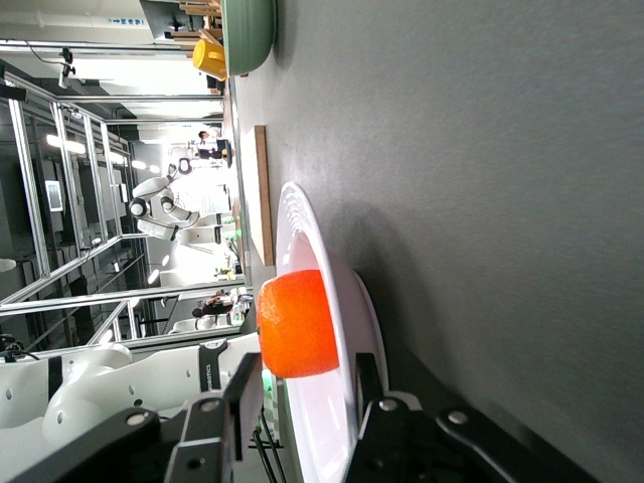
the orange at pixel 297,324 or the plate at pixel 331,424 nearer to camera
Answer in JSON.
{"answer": "orange"}

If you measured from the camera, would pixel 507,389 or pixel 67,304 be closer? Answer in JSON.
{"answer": "pixel 507,389"}

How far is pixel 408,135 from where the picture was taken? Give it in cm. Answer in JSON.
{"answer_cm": 15.8}

